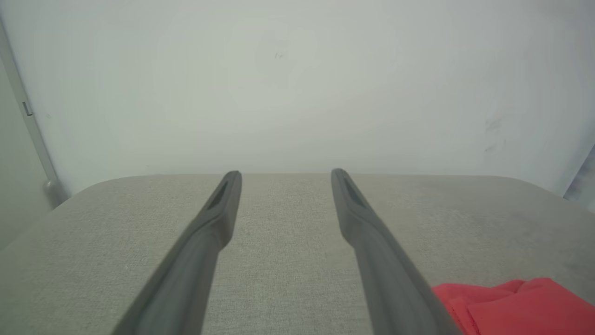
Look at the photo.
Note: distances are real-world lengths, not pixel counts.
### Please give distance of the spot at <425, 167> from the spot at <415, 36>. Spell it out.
Forty-two centimetres

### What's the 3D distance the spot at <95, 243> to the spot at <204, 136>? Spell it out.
Forty centimetres

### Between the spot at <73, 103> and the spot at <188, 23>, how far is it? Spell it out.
Thirty-eight centimetres

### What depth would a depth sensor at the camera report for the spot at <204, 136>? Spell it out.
Sixty-five centimetres

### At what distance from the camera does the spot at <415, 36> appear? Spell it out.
Sixty-one centimetres

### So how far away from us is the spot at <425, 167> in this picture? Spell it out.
Seventy-eight centimetres

